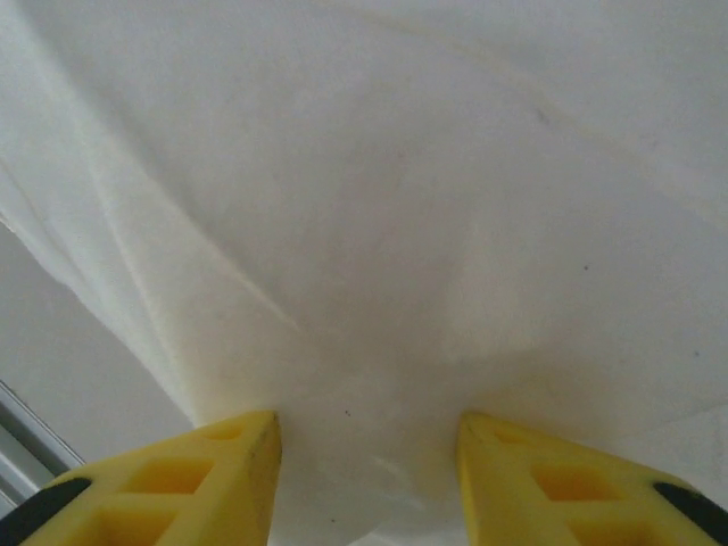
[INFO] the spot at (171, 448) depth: 73 millimeters.
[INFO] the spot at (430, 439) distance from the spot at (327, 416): 21 millimeters.
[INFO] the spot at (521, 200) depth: 78 millimeters.
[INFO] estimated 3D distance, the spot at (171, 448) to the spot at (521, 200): 73 millimeters.
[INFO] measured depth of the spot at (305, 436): 90 millimeters.
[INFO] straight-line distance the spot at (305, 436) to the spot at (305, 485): 15 millimeters.
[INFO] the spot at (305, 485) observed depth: 97 millimeters.
